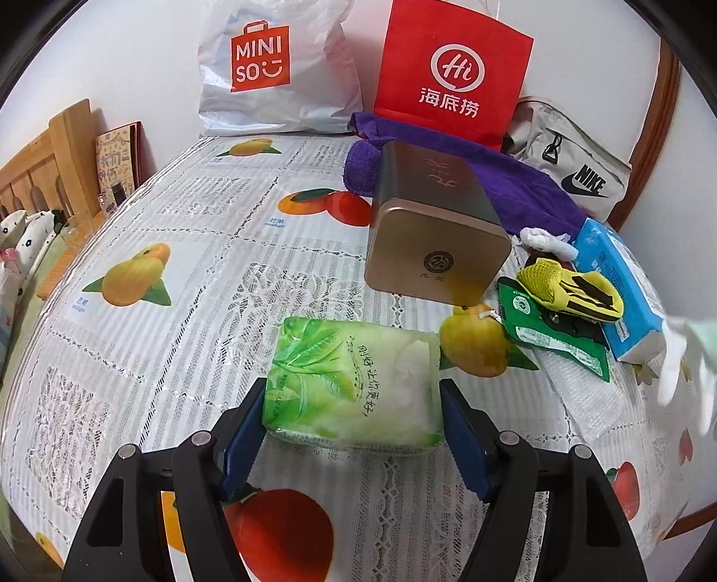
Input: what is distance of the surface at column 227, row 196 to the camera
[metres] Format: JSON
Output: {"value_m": 0.230}
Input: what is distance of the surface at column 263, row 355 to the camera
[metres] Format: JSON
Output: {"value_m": 0.135}
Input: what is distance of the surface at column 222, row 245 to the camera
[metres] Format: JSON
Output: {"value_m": 0.185}
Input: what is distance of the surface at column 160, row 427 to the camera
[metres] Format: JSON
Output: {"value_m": 0.097}
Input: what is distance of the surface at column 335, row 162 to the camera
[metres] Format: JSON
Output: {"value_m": 0.303}
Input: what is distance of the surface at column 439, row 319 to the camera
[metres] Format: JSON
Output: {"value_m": 0.172}
